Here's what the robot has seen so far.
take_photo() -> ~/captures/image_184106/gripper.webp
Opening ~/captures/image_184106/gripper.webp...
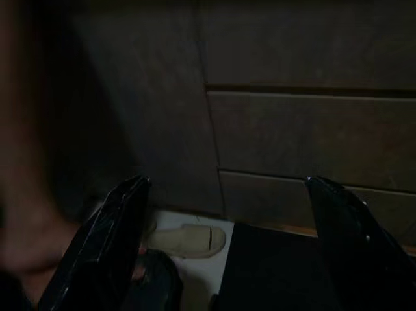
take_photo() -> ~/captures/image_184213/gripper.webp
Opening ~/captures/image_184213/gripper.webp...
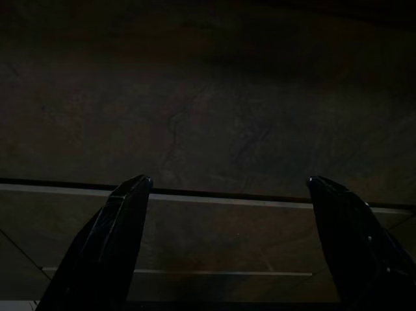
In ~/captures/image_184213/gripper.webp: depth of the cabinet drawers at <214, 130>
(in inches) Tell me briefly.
Close to 7.8 inches.

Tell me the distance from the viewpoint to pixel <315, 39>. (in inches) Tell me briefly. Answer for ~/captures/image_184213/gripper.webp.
Maybe 5.9 inches.

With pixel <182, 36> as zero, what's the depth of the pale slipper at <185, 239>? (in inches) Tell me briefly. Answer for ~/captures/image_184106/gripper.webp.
Roughly 16.0 inches.

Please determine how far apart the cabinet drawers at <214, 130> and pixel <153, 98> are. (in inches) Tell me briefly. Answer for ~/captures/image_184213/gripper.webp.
2.0 inches or so.

